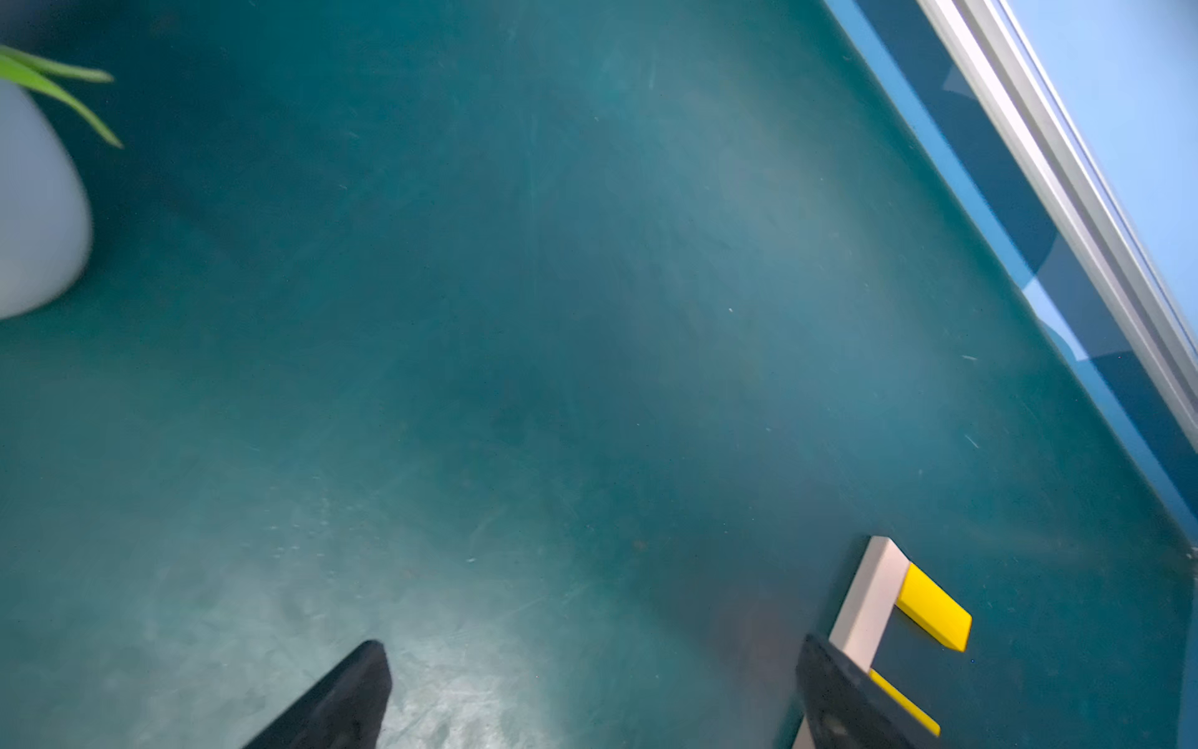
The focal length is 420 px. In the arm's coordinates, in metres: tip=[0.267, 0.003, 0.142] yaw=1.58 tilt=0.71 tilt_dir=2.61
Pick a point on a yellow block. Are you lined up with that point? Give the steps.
Yellow block: pixel (925, 602)
Going straight down, the gripper lands at: (491, 523)
Offset right in the image ~ 0.318 m
Offset up in the image ~ -0.073 m
Image right, in the arm's axes = (cos(yaw), sin(yaw)) = (cos(1.58), sin(1.58)) = (-0.009, 1.000)
Image up, in the arm's axes = (-sin(yaw), cos(yaw)) = (-1.000, -0.009)
Move = offset right * image right + offset up * image up = 0.318 * (-0.009, 1.000) + (-0.073) * (-1.000, -0.009) = (0.070, 0.319) m
New position = tip + move = (0.267, 0.003) + (0.070, 0.319) = (0.337, 0.322) m
Distance to move = sqrt(0.070**2 + 0.319**2) = 0.327 m
Lined up (within 0.02 m)? 0.327 >= 0.02, so no
